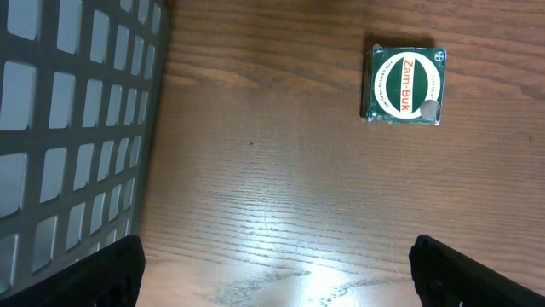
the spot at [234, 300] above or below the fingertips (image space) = below
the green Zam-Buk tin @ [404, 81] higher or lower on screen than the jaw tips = higher
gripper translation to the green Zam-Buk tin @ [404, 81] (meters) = 0.110 to the right / 0.025 up / 0.166 forward
